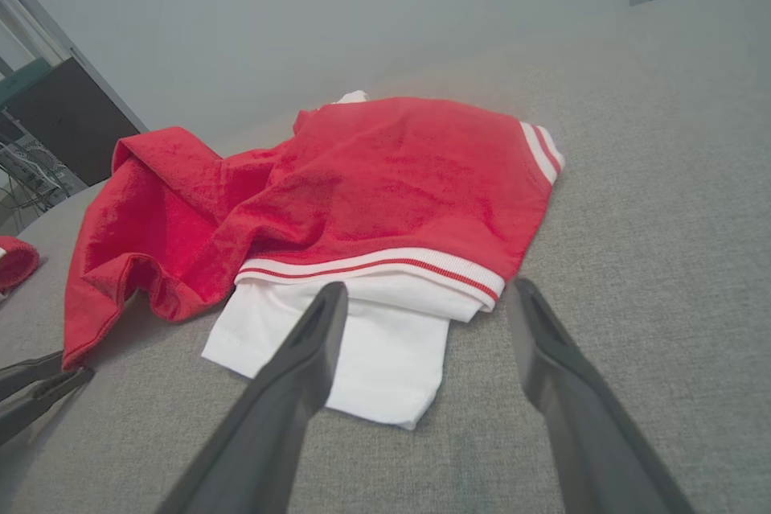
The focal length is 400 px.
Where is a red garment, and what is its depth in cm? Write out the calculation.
Position in the image: (403, 173)
Endpoints: (73, 255), (552, 181)
Apparent size = √((552 − 73)² + (255 − 181)²) = 485 px
Real size ≈ 29.0 cm
Distance from the camera = focal length × real size ÷ apparent size = 400 × 29.0 ÷ 485 = 23.9 cm
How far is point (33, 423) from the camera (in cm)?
23.8
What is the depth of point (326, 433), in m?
0.172
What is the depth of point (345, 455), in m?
0.164
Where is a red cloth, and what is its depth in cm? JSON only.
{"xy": [2, 261], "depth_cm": 35.0}
